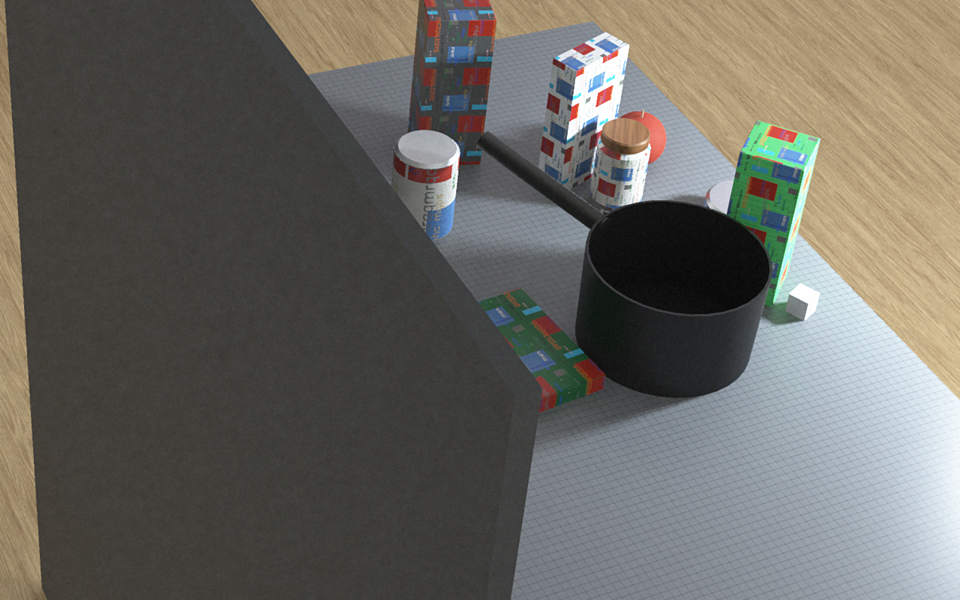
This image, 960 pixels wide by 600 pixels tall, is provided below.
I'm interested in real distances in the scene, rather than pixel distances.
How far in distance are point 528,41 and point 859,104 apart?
164.3 cm

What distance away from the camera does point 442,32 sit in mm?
2296

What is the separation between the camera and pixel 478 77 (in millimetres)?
2343

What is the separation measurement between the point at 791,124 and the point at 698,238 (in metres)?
1.887

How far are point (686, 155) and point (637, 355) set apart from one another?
46.0 centimetres

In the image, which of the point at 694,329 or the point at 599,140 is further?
the point at 599,140

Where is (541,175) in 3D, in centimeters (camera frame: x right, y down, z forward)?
(6.7, -13.6, 219.4)

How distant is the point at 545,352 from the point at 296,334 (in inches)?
21.96

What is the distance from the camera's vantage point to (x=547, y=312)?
2218 mm

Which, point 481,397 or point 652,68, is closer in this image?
point 481,397

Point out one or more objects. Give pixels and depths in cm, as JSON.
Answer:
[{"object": "box", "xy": [453, 71], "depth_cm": 233.2}, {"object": "pot", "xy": [662, 276], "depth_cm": 226.5}]

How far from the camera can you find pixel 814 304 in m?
2.250

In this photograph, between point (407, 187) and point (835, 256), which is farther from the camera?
point (835, 256)

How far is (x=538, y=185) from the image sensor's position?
2194 mm

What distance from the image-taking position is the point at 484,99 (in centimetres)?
236.5

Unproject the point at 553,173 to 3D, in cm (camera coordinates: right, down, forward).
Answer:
(8.7, -15.0, 237.9)

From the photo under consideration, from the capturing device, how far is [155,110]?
1841 millimetres

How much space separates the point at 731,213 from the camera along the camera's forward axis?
2.209m
